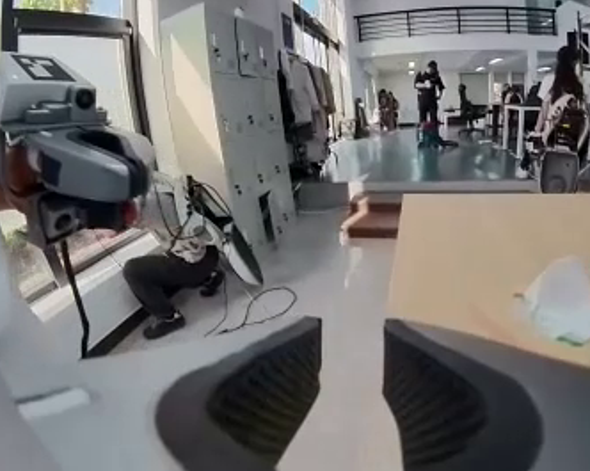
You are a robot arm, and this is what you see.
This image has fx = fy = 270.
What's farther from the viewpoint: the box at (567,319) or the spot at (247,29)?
That would be the spot at (247,29).

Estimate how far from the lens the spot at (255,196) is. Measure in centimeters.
201.0 centimeters or so.

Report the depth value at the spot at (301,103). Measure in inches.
The depth is 109.5 inches.

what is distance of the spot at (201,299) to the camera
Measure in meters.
Somewhere near 1.818 meters.

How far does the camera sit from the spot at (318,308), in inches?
That's 62.6 inches.

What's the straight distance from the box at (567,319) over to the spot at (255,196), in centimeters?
approx 193.9 centimeters

